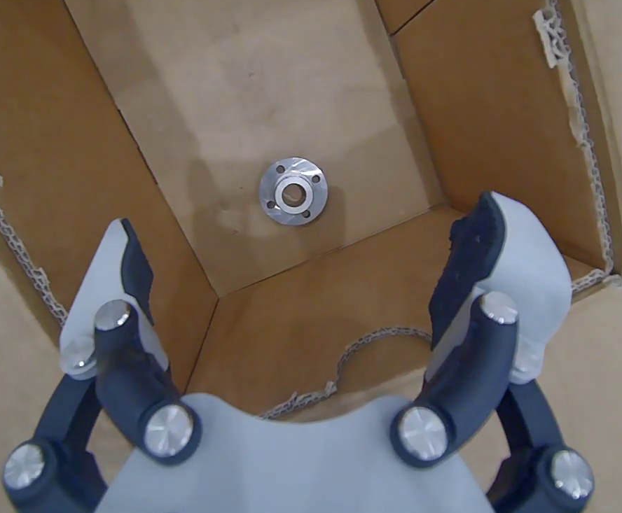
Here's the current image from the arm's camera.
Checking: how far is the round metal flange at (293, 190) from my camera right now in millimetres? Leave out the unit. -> 268
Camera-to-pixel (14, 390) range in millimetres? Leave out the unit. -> 134
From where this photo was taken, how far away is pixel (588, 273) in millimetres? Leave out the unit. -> 151
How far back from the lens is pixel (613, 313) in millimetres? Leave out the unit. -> 147
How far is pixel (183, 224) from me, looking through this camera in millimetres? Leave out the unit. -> 279
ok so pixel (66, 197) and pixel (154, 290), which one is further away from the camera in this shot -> pixel (154, 290)
